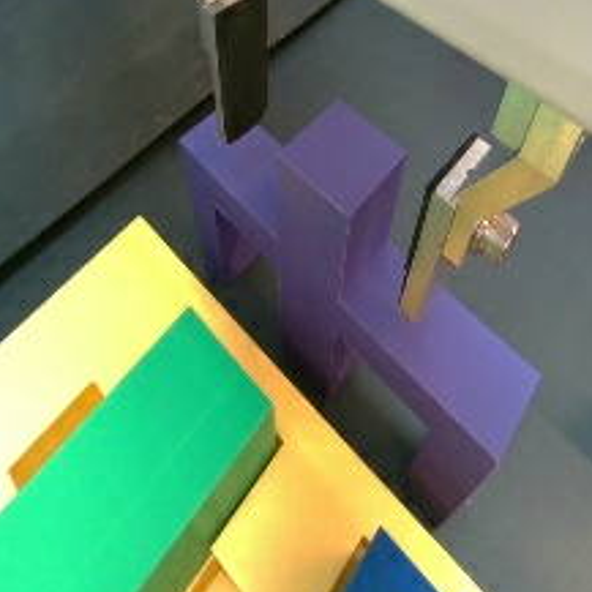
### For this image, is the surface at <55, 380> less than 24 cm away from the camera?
Yes

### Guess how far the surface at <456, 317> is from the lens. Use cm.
15.0 cm

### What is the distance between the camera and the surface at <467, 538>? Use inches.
7.2 in

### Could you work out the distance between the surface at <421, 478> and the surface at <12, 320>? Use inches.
8.4 in

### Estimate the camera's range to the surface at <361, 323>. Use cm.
14.9 cm

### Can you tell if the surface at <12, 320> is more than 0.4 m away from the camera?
No

